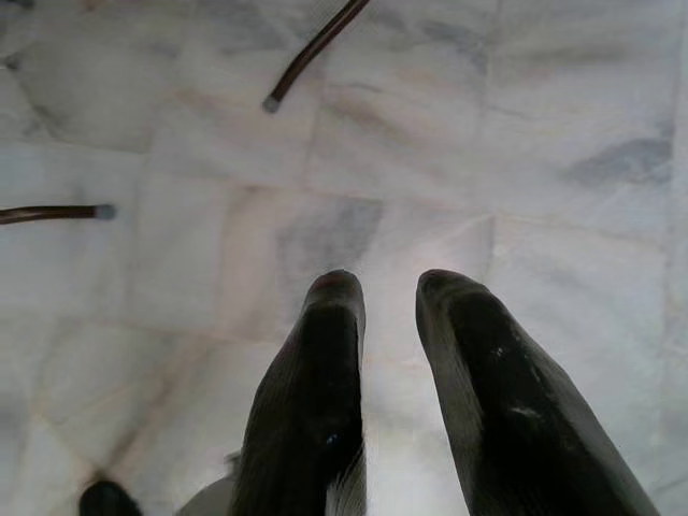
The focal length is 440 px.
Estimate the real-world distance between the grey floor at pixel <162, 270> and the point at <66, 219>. 23.0 cm
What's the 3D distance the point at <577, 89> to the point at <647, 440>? About 62.0 cm, straight-line.
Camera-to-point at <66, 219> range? It's roughly 81.9 cm from the lens.
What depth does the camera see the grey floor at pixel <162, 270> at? About 76.5 cm.
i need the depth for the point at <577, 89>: It's 82.1 cm away.
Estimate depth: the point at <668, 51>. Its depth is about 84.4 cm.
